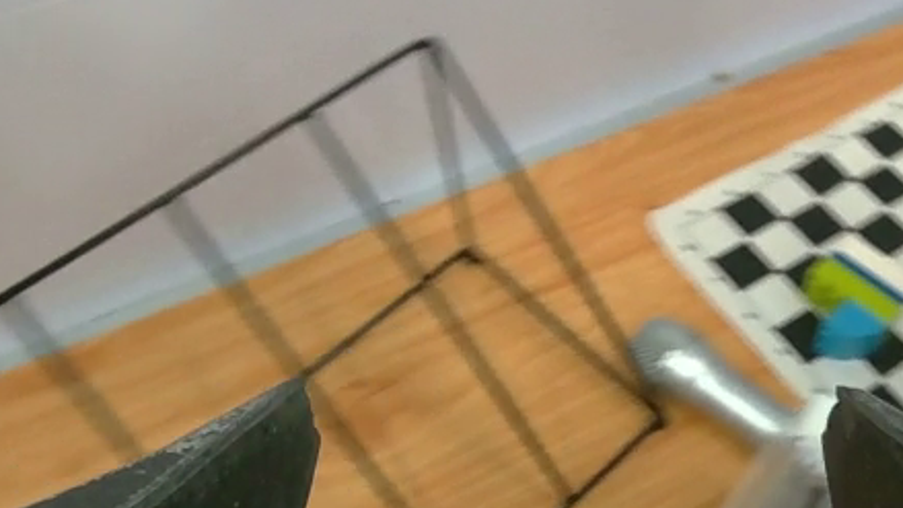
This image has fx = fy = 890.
Q1. How much more must the gripper move forward for its fingers to be level with the silver microphone?
[1] 0.247m
[2] 0.363m
A1. 1

Q2. Which way must you shift to be aligned with the silver microphone: left or right?
[1] right
[2] left
A2. 1

